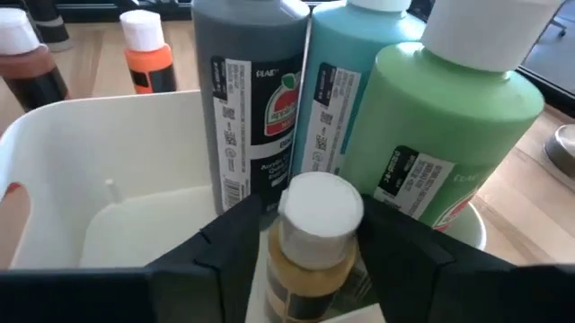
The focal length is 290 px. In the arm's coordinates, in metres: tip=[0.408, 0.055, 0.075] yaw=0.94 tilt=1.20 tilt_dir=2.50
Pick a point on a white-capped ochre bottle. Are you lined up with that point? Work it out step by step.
White-capped ochre bottle: pixel (319, 235)
Going straight down, the gripper lands at: (314, 208)
Gap right in the image ~ -0.002 m
Gap up in the image ~ -0.020 m
Image right, in the arm's axes = (cos(yaw), sin(yaw)) = (cos(0.94), sin(0.94)) = (0.590, 0.808)
Image up, in the arm's axes = (-sin(yaw), cos(yaw)) = (-0.808, 0.590)
Move = gap right * image right + gap up * image up = -0.002 * (0.590, 0.808) + (-0.020) * (-0.808, 0.590) = (0.015, -0.013) m
New position = tip + move = (0.408, 0.055) + (0.015, -0.013) = (0.423, 0.042) m
Length of the move = sqrt(0.015**2 + (-0.013)**2) = 0.01985 m
Lined up (within 0.02 m)? 0.01985 < 0.02, so yes
